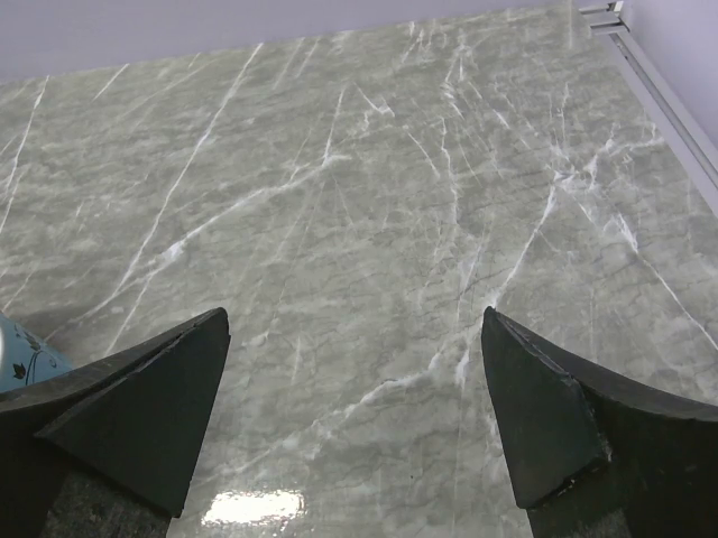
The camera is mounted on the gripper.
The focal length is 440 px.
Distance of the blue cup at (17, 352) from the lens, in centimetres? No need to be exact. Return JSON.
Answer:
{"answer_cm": 17}
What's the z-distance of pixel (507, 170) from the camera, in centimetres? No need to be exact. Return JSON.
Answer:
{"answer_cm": 32}
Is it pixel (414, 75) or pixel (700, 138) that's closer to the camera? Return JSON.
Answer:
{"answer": "pixel (700, 138)"}
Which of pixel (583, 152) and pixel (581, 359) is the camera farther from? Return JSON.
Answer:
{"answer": "pixel (583, 152)"}
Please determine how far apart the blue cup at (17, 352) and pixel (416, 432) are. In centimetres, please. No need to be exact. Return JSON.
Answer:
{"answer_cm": 18}
